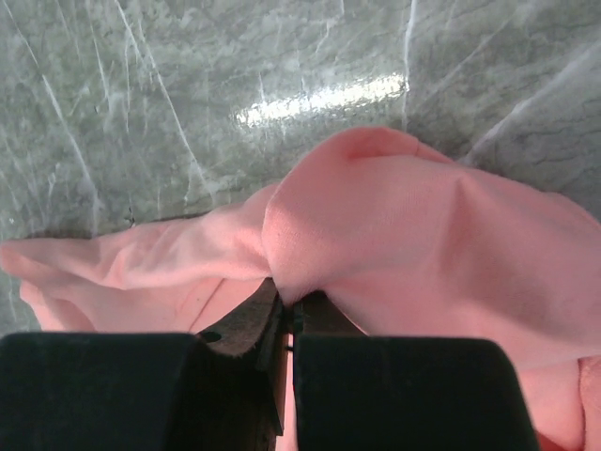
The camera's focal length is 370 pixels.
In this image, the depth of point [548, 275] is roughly 14 cm.
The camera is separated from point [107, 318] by 32 cm.
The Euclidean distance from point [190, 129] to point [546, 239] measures 19 cm.
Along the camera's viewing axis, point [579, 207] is 14 cm out.
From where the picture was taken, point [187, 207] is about 25 cm away.
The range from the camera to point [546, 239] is 14 cm.
